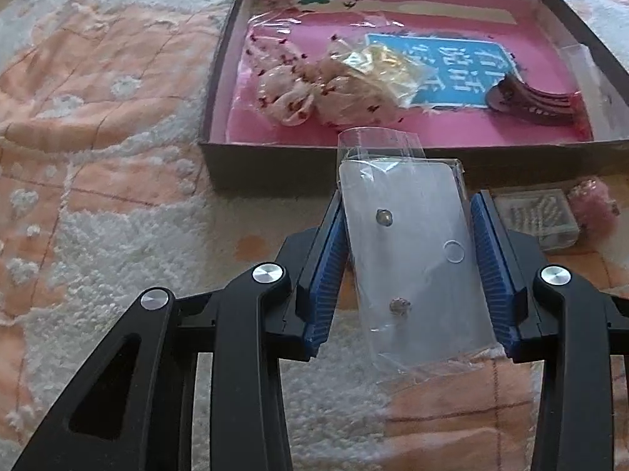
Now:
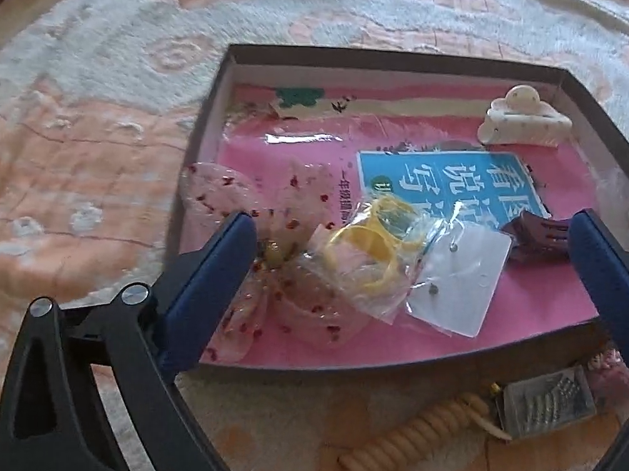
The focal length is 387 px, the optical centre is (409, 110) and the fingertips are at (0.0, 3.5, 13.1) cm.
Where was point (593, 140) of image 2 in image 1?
[570, 40]
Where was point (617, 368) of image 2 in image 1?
[593, 193]
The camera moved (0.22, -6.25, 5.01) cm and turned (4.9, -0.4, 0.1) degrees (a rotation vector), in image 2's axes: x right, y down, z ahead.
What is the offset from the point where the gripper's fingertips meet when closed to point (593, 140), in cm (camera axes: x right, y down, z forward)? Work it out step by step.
Same point in image 1: (570, 40)
Lens distortion: too large to triangulate
Depth by eye ≈ 30.4 cm
Right of the camera ≈ 15.8 cm
Down from the camera ≈ 2.6 cm
Offset = (right, down, depth) - fingertips = (15.8, 2.6, 30.4) - (0.0, 3.5, 13.1) = (15.8, -0.9, 17.3) cm
Between the fingers? no
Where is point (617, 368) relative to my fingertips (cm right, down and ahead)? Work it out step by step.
Same point in image 1: (593, 193)
Lens distortion: too large to triangulate
Depth by eye ≈ 13.4 cm
Right of the camera ≈ 10.0 cm
Down from the camera ≈ 12.4 cm
Offset = (right, down, depth) - fingertips = (10.0, 12.4, 13.4) - (0.0, 3.5, 13.1) = (10.0, 8.9, 0.3) cm
Between the fingers? no
